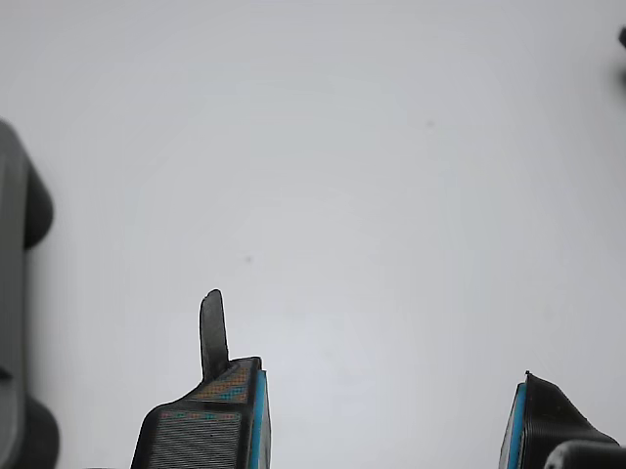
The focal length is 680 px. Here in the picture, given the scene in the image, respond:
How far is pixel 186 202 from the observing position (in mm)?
320

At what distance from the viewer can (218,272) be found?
305 mm

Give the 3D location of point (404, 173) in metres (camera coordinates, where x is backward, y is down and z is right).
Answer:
(-0.331, -0.038, 0.040)

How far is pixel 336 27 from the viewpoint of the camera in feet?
1.223

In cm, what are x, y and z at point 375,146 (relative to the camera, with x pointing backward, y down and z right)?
(-33.8, -5.2, 2.6)

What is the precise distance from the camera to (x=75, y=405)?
275 millimetres

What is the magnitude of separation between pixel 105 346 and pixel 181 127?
121mm

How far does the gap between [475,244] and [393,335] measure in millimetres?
62

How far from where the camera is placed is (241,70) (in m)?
0.356

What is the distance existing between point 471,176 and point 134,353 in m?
0.185

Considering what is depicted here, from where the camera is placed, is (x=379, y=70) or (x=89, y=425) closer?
(x=89, y=425)

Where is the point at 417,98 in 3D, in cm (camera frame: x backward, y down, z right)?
(-35.2, -8.2, 5.0)

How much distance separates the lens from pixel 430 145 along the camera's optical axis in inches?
13.37

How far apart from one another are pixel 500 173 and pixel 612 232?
0.226ft

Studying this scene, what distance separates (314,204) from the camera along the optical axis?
32.2 cm

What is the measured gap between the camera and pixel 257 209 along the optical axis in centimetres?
32.0

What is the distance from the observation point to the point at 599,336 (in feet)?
0.978

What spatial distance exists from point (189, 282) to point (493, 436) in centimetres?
15.3

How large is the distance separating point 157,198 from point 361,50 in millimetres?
142
